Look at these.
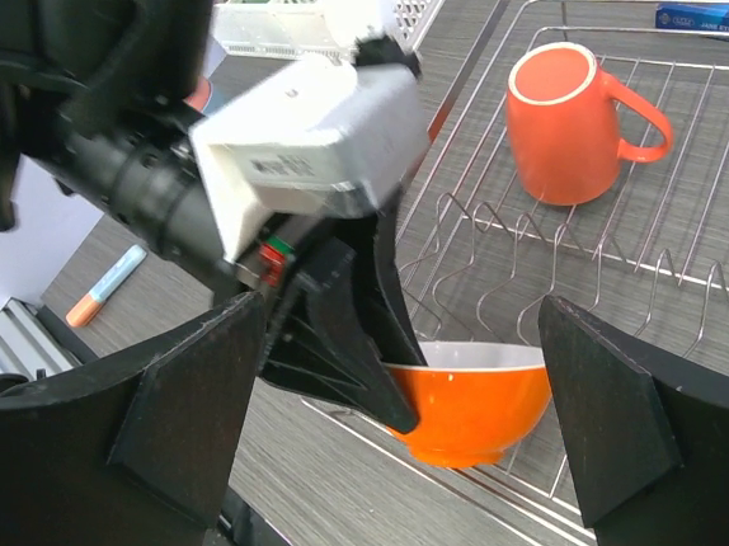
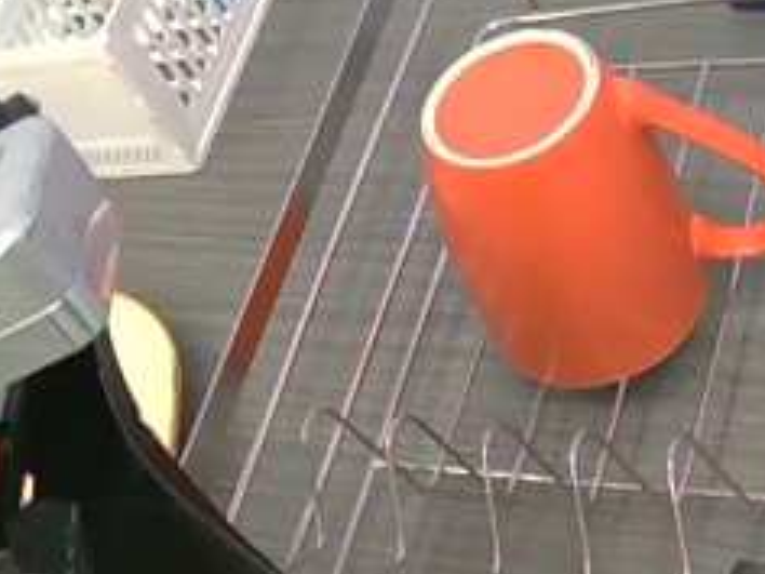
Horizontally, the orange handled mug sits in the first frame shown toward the right.
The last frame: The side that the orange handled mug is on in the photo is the right.
